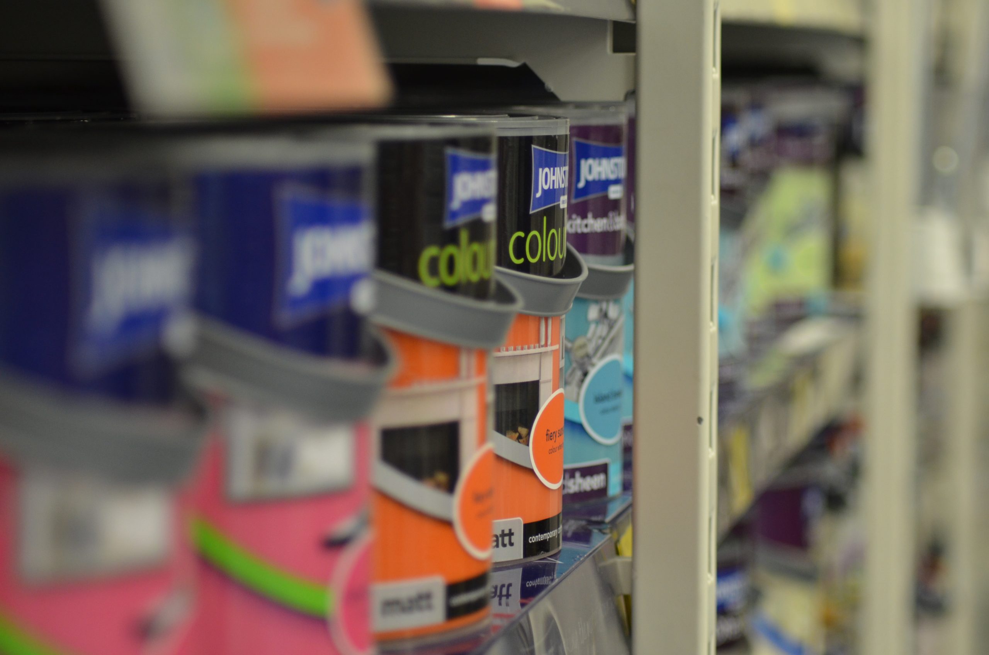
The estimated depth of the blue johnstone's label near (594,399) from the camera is 832 millimeters.
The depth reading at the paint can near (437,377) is 596 millimeters.
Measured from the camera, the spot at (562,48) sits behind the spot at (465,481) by 260 millimeters.
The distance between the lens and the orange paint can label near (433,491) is 601 millimeters.
